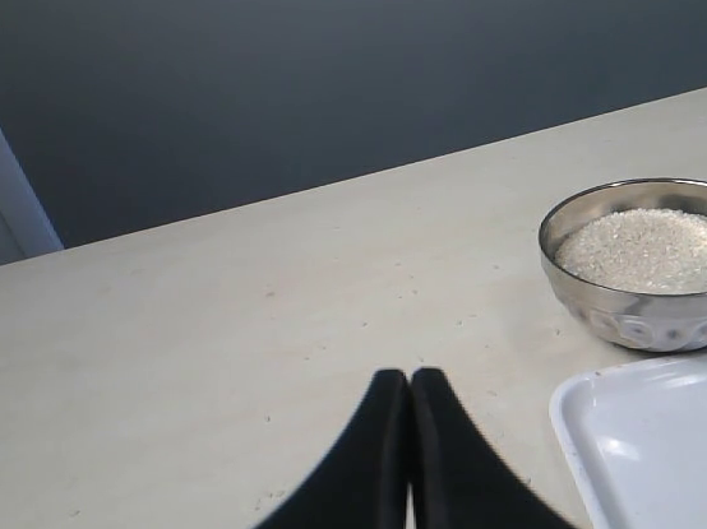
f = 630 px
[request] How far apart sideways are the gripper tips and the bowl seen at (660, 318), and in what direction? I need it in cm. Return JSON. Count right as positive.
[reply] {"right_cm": 14.4}
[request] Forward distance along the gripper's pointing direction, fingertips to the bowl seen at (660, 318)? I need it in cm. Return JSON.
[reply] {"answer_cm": 21.8}
